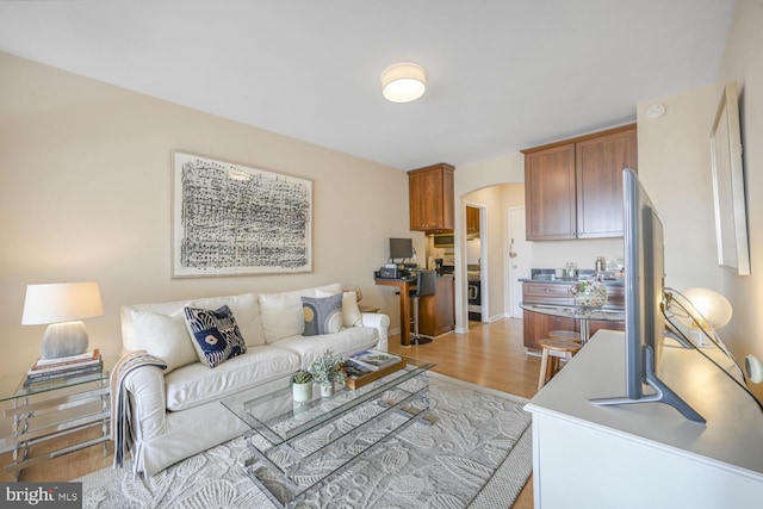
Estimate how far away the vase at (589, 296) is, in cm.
230.7
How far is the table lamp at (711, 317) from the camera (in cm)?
129.3
